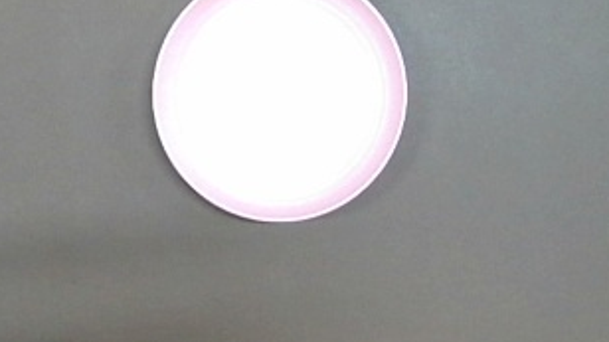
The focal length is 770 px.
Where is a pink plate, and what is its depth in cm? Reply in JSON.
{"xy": [281, 93], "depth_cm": 59.9}
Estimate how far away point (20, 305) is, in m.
0.635
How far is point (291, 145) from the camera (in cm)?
60.3
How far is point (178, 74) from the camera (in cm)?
59.3
